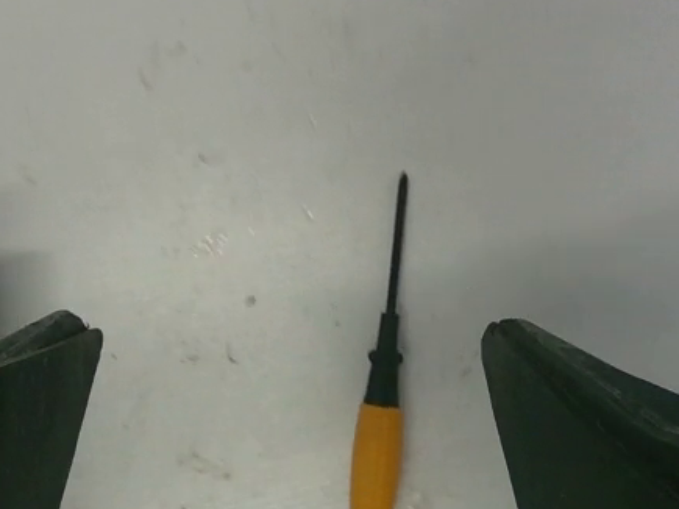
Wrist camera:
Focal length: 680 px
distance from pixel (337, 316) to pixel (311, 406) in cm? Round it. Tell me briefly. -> Somewhere around 5 centimeters.
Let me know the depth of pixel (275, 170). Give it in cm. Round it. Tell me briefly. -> 33 centimeters, roughly.
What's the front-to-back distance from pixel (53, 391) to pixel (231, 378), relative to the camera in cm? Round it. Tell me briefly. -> 21 centimeters more distance.
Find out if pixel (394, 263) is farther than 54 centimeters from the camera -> No.
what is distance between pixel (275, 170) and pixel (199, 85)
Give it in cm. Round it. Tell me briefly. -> Roughly 6 centimeters.
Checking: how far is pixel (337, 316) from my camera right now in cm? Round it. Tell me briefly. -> About 33 centimeters.
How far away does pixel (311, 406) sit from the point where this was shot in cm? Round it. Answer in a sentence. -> It's about 33 centimeters away.
